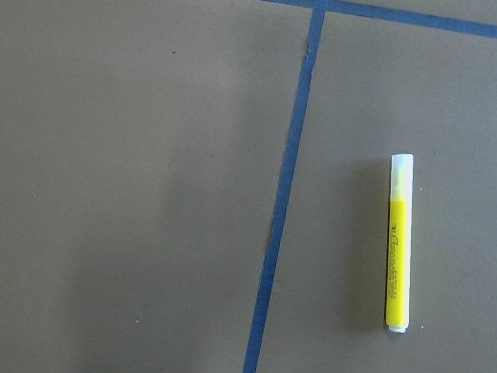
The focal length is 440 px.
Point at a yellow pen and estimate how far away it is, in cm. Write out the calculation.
Position in the image: (400, 184)
Endpoints: (396, 332), (402, 154)
Size in pixels = sqrt((402 - 396)^2 + (332 - 154)^2) = 178 px
True size ≈ 13.4 cm
Distance = focal length * true size / size in pixels = 440 * 13.4 / 178 = 33.1 cm
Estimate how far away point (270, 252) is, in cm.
35.0
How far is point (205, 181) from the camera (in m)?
0.357
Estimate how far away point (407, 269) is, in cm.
33.1
